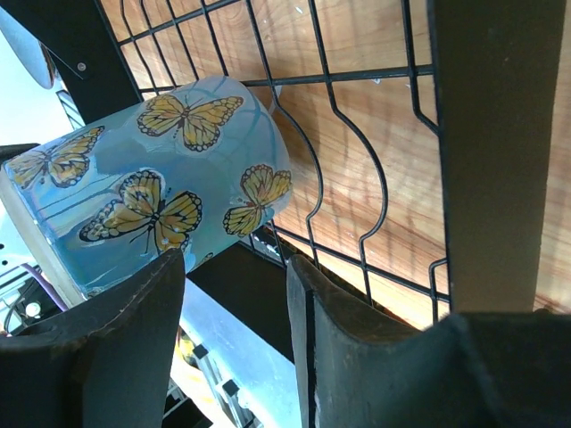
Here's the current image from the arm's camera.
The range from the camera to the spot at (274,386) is 525 millimetres.
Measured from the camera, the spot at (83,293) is 135 millimetres away.
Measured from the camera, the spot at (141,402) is 88 millimetres away.
